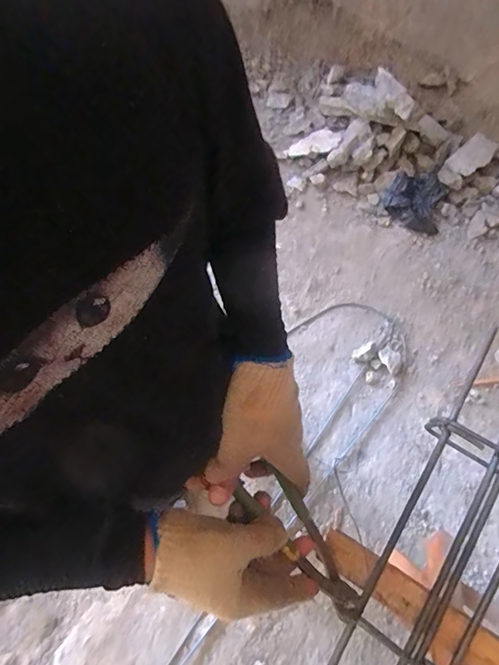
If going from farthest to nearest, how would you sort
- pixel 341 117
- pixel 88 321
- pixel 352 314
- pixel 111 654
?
pixel 341 117
pixel 352 314
pixel 111 654
pixel 88 321

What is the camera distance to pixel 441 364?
1.53 meters

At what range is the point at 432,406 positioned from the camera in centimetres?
147.2

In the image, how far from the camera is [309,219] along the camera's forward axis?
177.7cm

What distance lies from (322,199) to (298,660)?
5.548ft

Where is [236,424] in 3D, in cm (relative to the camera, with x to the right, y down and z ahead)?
(-1.2, 8.2, 36.4)

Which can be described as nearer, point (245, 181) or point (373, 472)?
point (245, 181)

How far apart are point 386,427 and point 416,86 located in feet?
5.69

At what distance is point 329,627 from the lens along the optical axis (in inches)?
50.38

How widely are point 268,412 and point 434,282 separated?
1.52 meters

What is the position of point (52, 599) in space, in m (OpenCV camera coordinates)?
(-0.651, 0.882, 1.343)

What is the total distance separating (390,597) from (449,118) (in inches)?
86.76

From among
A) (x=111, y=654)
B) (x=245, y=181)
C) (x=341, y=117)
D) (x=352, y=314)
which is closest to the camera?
(x=245, y=181)

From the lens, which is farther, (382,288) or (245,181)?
(382,288)

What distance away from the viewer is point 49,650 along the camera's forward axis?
1.26 meters

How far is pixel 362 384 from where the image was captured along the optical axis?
58.73 inches

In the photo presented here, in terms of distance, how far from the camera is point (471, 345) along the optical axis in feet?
5.12

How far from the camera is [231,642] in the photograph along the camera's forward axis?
1.25 m

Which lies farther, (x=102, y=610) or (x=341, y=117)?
(x=341, y=117)

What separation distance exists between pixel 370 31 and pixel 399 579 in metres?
2.61

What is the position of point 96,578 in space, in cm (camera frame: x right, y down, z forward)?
(-12.7, 20.5, 33.7)

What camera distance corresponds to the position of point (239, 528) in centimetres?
35.7

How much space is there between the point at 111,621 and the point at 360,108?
2125 mm
